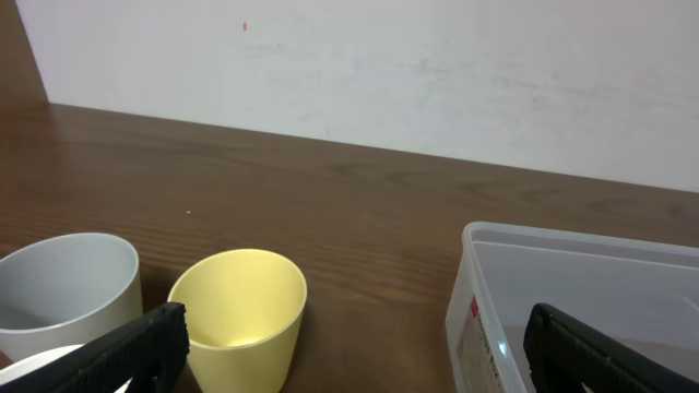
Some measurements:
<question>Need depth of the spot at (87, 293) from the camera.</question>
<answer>24.5 cm</answer>
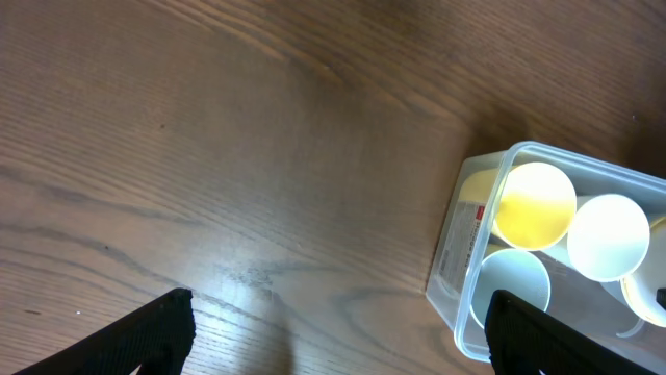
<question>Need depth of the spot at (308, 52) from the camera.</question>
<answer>34.1 cm</answer>
